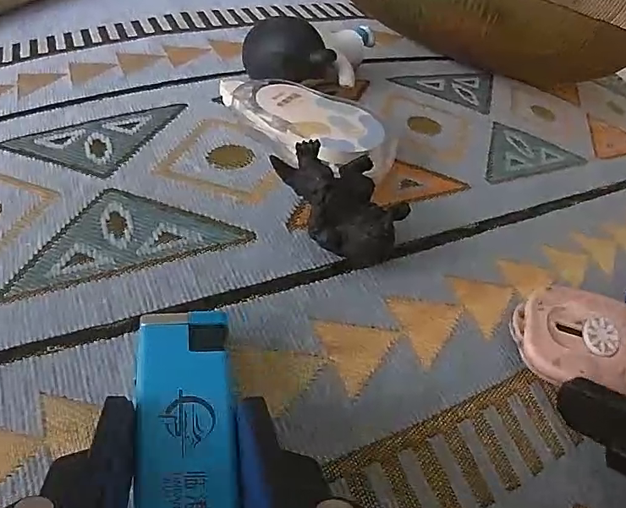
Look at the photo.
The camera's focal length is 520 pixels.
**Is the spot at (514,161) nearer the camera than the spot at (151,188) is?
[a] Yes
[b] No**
b

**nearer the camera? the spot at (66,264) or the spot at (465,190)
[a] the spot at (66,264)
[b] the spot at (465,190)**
a

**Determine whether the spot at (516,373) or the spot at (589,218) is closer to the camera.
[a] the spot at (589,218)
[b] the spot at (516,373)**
b

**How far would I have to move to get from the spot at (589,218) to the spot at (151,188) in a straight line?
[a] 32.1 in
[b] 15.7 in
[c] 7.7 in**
c

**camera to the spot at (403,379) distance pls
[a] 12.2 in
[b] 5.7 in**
b

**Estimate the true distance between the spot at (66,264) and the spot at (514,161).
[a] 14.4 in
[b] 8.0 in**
b

